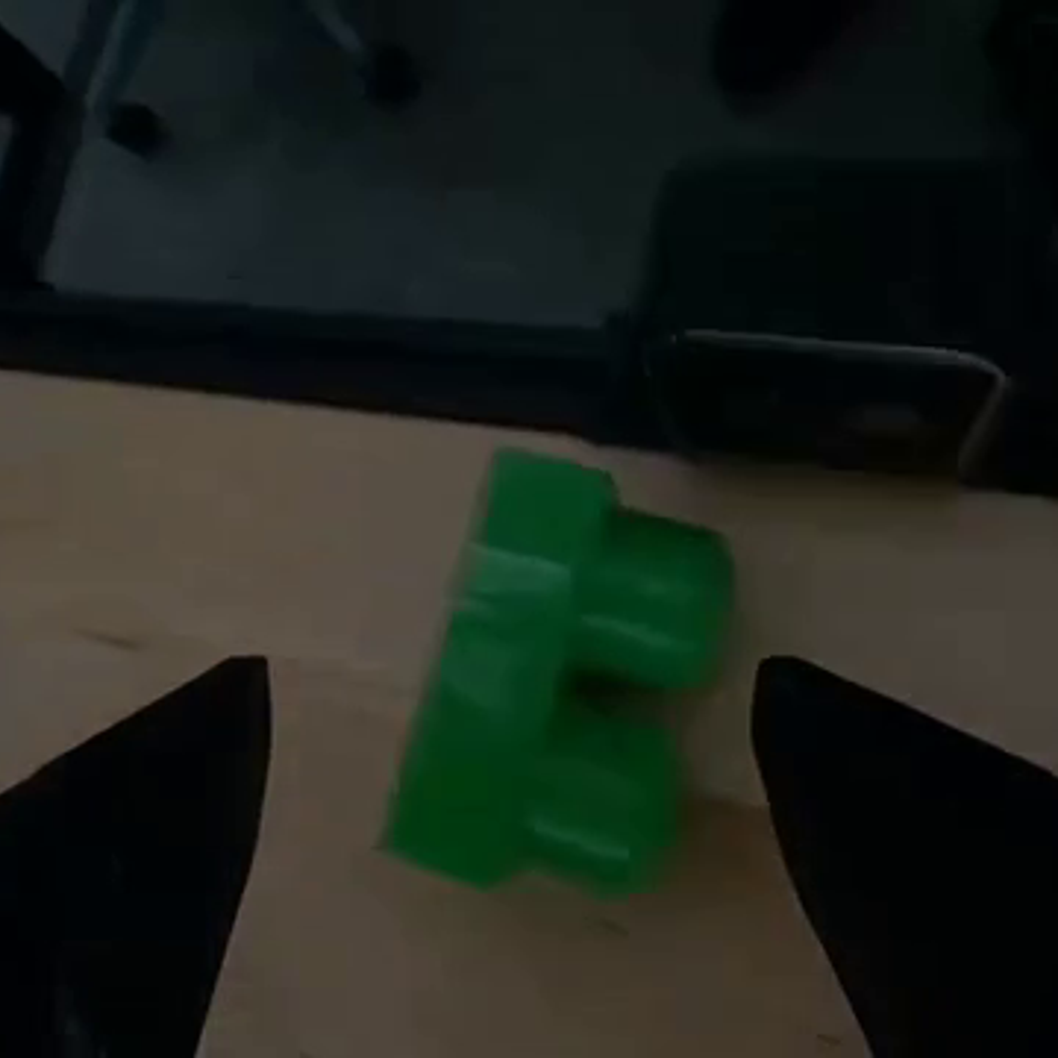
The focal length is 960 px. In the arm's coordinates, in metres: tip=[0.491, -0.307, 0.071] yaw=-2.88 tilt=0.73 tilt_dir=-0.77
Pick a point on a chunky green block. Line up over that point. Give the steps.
Chunky green block: pixel (542, 777)
Spot straight below the gripper: (625, 724)
Offset right in the image ~ -0.011 m
Offset up in the image ~ -0.009 m
Image right, in the arm's axes = (cos(yaw), sin(yaw)) = (cos(-2.88), sin(-2.88)) = (-0.966, -0.259)
Image up, in the arm's axes = (-sin(yaw), cos(yaw)) = (0.259, -0.966)
Move = offset right * image right + offset up * image up = -0.011 * (-0.966, -0.259) + (-0.009) * (0.259, -0.966) = (0.008, 0.012) m
Target = tip + move = (0.491, -0.307) + (0.008, 0.012) = (0.499, -0.295) m
Length of the move = sqrt(0.008**2 + 0.012**2) = 0.014 m
Already lined up (within 0.02 m)? 0.014 < 0.02, so yes
